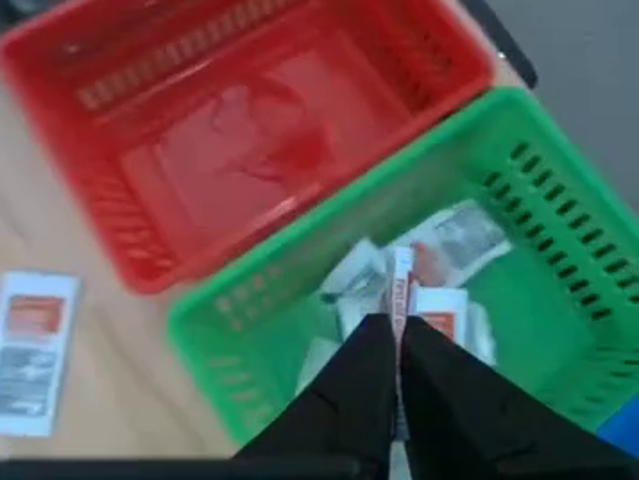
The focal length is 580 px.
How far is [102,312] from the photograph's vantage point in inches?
9.52

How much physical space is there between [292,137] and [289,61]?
0.038 meters

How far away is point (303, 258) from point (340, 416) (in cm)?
14.7

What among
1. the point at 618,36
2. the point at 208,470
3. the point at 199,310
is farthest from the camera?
the point at 618,36

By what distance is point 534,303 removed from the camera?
0.243 metres

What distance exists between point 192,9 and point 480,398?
221mm

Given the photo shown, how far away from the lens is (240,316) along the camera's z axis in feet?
0.719

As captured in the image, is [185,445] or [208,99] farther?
[208,99]

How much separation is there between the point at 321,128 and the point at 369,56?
0.043 m

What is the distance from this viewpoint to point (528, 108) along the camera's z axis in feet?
0.677

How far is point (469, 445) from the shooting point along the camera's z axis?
0.063 meters

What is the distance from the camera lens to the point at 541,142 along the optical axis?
8.27 inches

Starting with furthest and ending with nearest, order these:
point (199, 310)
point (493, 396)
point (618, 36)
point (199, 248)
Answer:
point (618, 36)
point (199, 248)
point (199, 310)
point (493, 396)

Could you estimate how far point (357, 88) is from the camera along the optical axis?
0.269 meters

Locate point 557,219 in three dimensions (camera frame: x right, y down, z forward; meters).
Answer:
(0.094, -0.008, 0.225)

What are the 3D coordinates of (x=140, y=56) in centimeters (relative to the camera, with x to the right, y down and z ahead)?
(-7.5, -7.8, 24.7)

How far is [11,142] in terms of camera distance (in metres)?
0.261

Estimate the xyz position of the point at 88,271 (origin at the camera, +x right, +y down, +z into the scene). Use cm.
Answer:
(-9.6, 1.3, 24.6)

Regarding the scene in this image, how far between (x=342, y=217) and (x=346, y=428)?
14.5 centimetres

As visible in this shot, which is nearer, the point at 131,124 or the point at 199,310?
the point at 199,310

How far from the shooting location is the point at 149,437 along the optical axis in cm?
22.9

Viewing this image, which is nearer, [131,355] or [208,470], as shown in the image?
[208,470]
